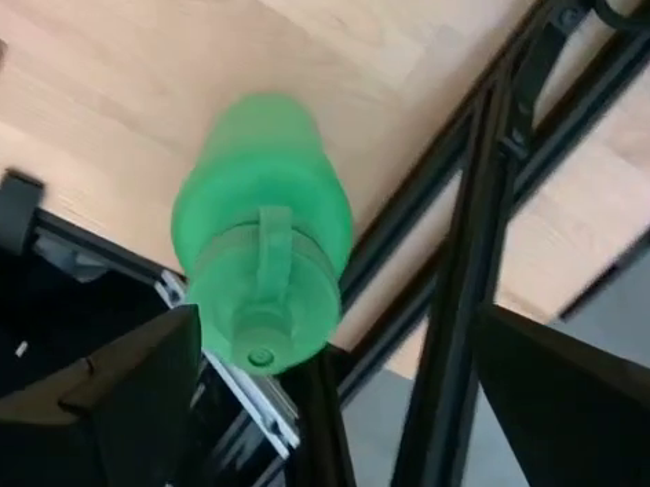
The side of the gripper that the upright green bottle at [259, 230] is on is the left.
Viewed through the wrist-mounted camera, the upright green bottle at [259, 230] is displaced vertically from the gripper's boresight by 15 millimetres up.
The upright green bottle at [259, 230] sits 124 millimetres from the camera.
